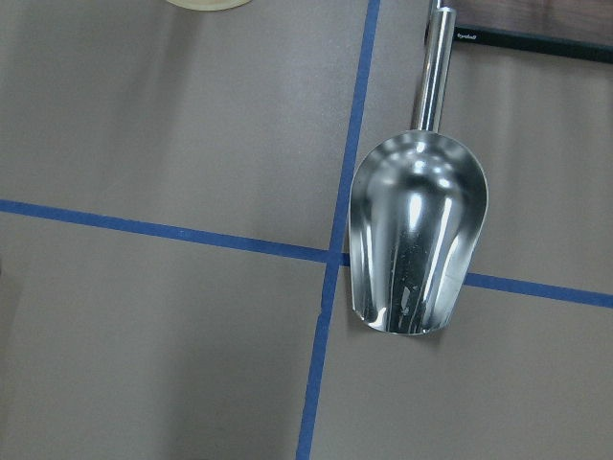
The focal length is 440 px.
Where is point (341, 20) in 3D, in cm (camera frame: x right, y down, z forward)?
(2.9, -17.8, 38.0)

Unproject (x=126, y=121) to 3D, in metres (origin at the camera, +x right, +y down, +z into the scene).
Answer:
(-0.150, -0.089, 0.368)

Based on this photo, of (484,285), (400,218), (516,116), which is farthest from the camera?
(516,116)

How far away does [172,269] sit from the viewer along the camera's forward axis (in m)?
0.345

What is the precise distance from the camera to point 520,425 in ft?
1.041

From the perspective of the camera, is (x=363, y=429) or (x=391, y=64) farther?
(x=391, y=64)

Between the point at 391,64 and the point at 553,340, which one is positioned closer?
the point at 553,340

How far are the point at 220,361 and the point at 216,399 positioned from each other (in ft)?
0.087

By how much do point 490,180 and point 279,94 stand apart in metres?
0.185

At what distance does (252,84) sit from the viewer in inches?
14.61

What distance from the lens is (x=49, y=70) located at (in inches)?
14.93

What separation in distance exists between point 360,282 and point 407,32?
0.714ft

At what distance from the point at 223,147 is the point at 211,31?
10.7 cm

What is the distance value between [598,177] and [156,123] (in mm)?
357

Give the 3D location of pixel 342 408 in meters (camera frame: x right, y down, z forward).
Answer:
(0.025, 0.131, 0.323)

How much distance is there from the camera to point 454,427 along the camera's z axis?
0.318 metres

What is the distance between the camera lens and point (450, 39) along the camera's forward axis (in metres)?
0.323

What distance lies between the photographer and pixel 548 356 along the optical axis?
32.5cm

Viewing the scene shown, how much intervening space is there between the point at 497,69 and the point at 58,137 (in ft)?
1.206

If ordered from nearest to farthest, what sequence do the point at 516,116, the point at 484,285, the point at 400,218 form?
the point at 400,218, the point at 484,285, the point at 516,116

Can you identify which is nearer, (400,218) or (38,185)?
(400,218)

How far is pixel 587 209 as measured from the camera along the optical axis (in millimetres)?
343

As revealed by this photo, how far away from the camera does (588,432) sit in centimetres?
31.5
